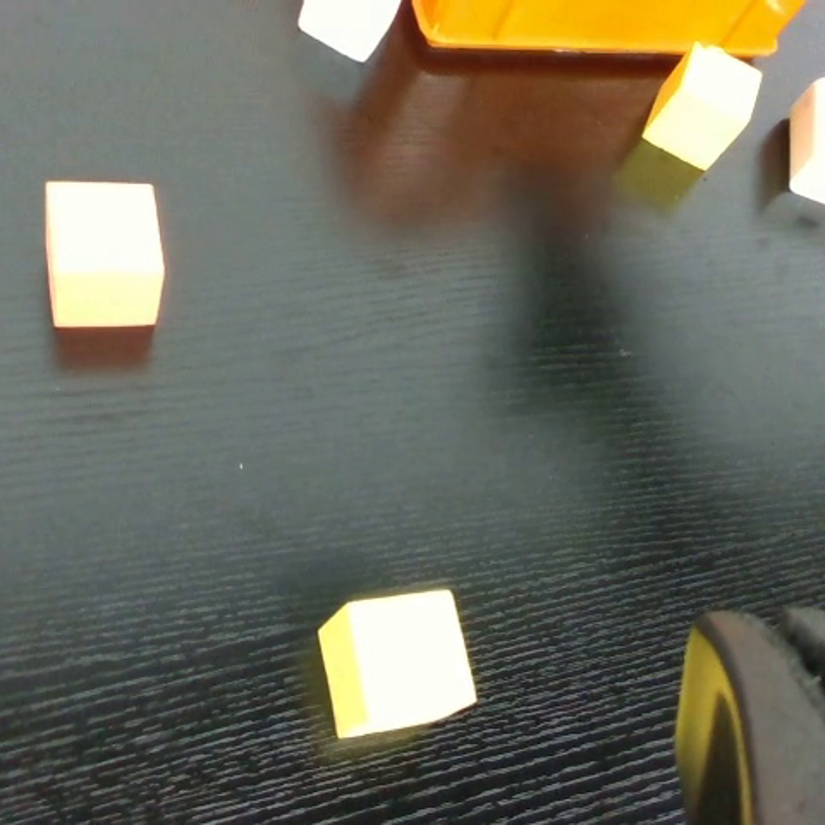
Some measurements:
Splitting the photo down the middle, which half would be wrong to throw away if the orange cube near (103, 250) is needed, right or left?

Left

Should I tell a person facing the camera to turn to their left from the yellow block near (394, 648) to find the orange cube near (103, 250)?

No

